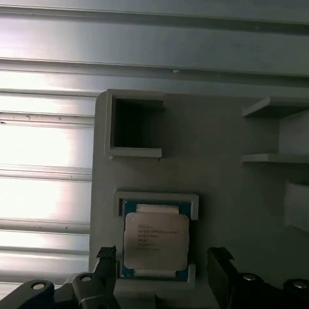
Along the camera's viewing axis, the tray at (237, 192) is 19cm out.
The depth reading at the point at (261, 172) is 19cm.
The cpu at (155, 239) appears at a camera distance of 17cm.
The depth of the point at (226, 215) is 19cm.
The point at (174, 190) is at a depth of 18cm.
